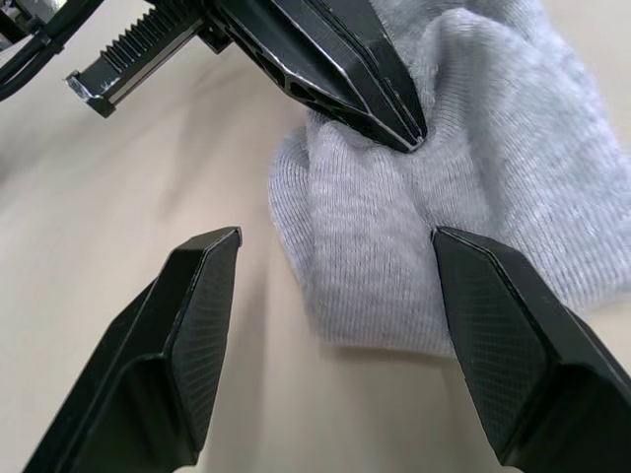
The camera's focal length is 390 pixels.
Distance of the socks located at x=493, y=168 from camera < 7 cm?
[1] Yes [2] No
2
I'd like to know the distance between the spot at pixel x=329, y=110 and the spot at pixel x=376, y=398.
[1] 5.6 cm [2] 8.1 cm
2
Distance from camera: which is greater, the spot at pixel x=455, y=430 or the spot at pixel x=423, y=87?
[1] the spot at pixel x=455, y=430 [2] the spot at pixel x=423, y=87
2
Which is farther from the spot the photo was taken from, the spot at pixel x=376, y=398 or the spot at pixel x=329, y=110?
[1] the spot at pixel x=376, y=398 [2] the spot at pixel x=329, y=110
2
